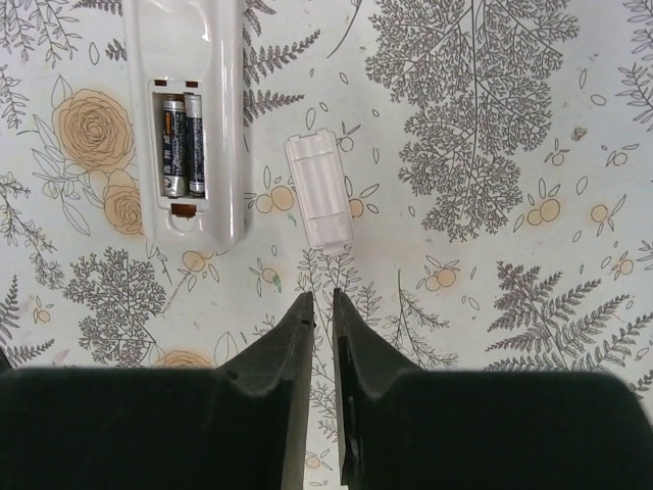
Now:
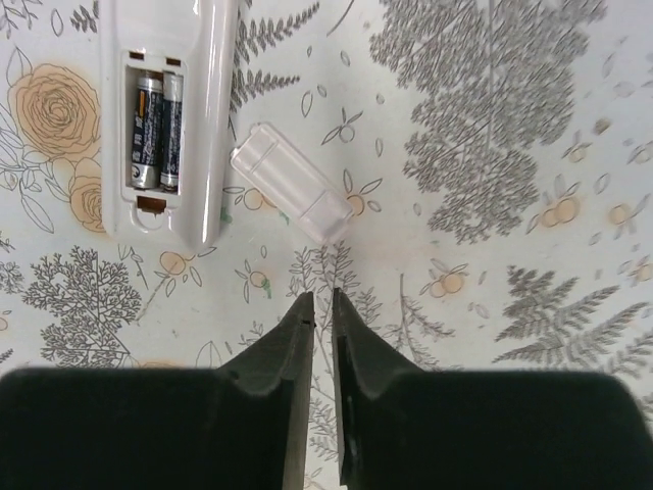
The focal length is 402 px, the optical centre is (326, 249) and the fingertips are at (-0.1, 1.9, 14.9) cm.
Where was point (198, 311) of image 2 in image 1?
[216, 305]
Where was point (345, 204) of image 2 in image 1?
[346, 207]
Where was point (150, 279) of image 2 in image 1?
[174, 275]
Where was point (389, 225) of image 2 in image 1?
[386, 225]
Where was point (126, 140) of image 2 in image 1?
[155, 154]
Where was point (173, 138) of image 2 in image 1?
[197, 150]
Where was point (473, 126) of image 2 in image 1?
[461, 135]
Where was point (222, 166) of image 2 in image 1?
[239, 175]
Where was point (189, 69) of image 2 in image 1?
[205, 89]
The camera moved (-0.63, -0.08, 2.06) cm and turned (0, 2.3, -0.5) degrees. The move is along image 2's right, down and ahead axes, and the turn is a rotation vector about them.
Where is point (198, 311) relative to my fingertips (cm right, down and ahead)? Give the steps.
Same point in image 1: (216, 305)
Lens distortion: small
With the camera's turn undone = (216, 305) rotated by (0, -2.3, 0.5) degrees = (198, 305)
Disparity in y = 305 - 311 = -6 px, too small to triangulate
Depth by eye ~ 20.1 cm
Right of the camera = (x - centre x) * depth / focal length = (198 - 326) * 20.1 / 402 = -6.4 cm
Down from the camera = (y - centre y) * depth / focal length = (311 - 249) * 20.1 / 402 = 3.1 cm
From the fingertips = (right, down, depth) - fingertips = (-6.4, 3.1, 20.1) - (-0.1, 1.9, 14.9) = (-6.3, 1.2, 5.2) cm
If I closed now, would that point be between the fingertips? no
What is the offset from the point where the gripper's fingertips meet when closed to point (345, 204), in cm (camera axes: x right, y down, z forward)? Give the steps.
Same point in image 1: (346, 207)
Lens distortion: small
With the camera's turn undone = (346, 207) rotated by (0, -2.3, 0.5) degrees = (330, 207)
Disparity in x = 330 - 345 = -15 px
Pixels from centre = 330 - 326 = 4 px
Depth = (focal length * move right - pixels from centre * move ahead) / disparity = (402 * (-0.63) - 4 * 2.06) / (-15) = (-253.26 - 8.24) / (-15) = -261.5 / (-15) = 17.4 cm
Right of the camera = (x - centre x) * depth / focal length = (345 - 326) * 17.4 / 402 = 0.8 cm
Down from the camera = (y - centre y) * depth / focal length = (204 - 249) * 17.4 / 402 = -1.9 cm
From the fingertips = (right, down, depth) - fingertips = (0.8, -1.9, 17.4) - (-0.1, 1.9, 14.9) = (0.9, -3.8, 2.5) cm
If I closed now, would that point be between the fingertips? no
